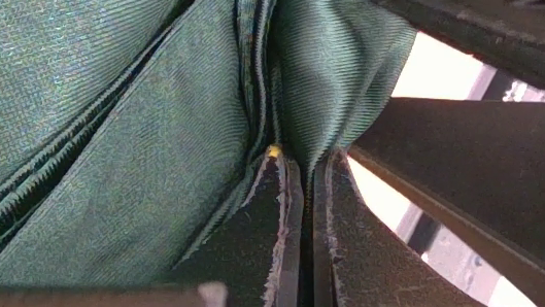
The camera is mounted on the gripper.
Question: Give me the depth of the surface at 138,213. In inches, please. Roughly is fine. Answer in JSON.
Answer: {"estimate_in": 6}

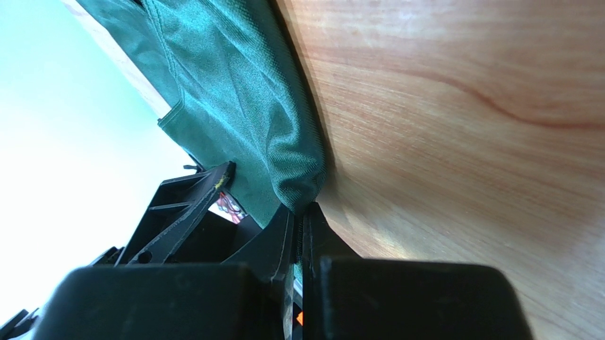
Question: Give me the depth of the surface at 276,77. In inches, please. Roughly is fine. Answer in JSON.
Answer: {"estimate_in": 4}

